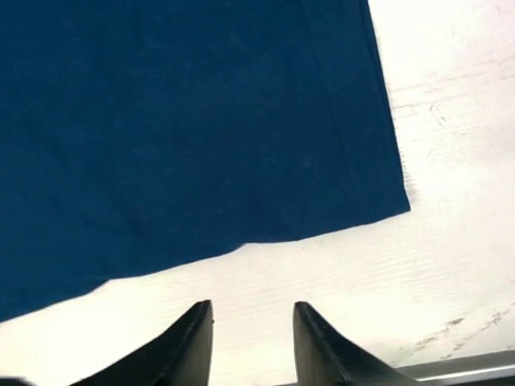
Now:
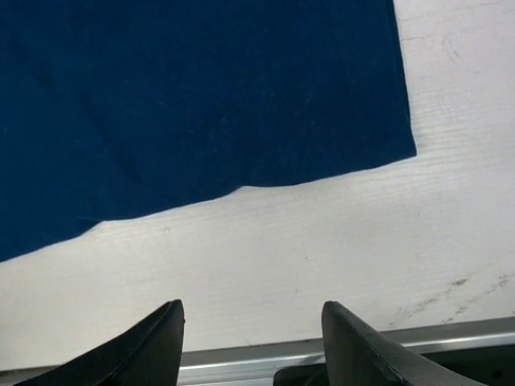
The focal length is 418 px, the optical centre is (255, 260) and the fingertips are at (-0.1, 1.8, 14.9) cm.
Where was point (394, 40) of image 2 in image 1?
[386, 108]
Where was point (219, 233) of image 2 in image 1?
[228, 286]
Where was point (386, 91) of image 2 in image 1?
[380, 153]
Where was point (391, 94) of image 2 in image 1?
[385, 156]
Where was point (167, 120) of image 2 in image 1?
[174, 184]
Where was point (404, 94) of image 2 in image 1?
[396, 156]
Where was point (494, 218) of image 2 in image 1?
[486, 262]
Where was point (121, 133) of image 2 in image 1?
[129, 197]
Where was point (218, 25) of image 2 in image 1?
[221, 99]
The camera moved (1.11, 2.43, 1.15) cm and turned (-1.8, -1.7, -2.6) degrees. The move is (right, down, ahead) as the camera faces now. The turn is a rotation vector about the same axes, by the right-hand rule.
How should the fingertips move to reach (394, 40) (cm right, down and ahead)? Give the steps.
Match in image 1: (386, 108)
Lens distortion: small
Without the rotation = (386, 108) rotated by (1.8, 1.7, 2.6) degrees = (409, 98)
Disparity in y = 98 - 40 = 58 px
Pixels from centre = 98 - 260 = -162 px
Depth = (focal length * move down - pixels from centre * move ahead) / disparity = (418 * 2.43 - (-162) * 1.15) / 58 = (1015.74 - (-186.3)) / 58 = 1202.04 / 58 = 20.7 cm
Right of the camera = (x - centre x) * depth / focal length = (394 - 255) * 20.7 / 418 = 6.9 cm
Down from the camera = (y - centre y) * depth / focal length = (40 - 260) * 20.7 / 418 = -10.9 cm
From the fingertips = (right, down, depth) - fingertips = (6.9, -10.9, 20.7) - (-0.1, 1.8, 14.9) = (7.0, -12.7, 5.8) cm
Between the fingers? no
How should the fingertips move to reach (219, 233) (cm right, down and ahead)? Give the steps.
Match in image 1: (228, 286)
Lens distortion: small
Without the rotation = (228, 286) rotated by (1.8, 1.7, 2.6) degrees = (240, 272)
Disparity in y = 272 - 233 = 39 px
Pixels from centre = 272 - 260 = 12 px
Depth = (focal length * move down - pixels from centre * move ahead) / disparity = (418 * 2.43 - 12 * 1.15) / 39 = (1015.74 - 13.8) / 39 = 1001.94 / 39 = 25.7 cm
Right of the camera = (x - centre x) * depth / focal length = (219 - 255) * 25.7 / 418 = -2.2 cm
Down from the camera = (y - centre y) * depth / focal length = (233 - 260) * 25.7 / 418 = -1.7 cm
From the fingertips = (right, down, depth) - fingertips = (-2.2, -1.7, 25.7) - (-0.1, 1.8, 14.9) = (-2.1, -3.5, 10.8) cm
Between the fingers? no
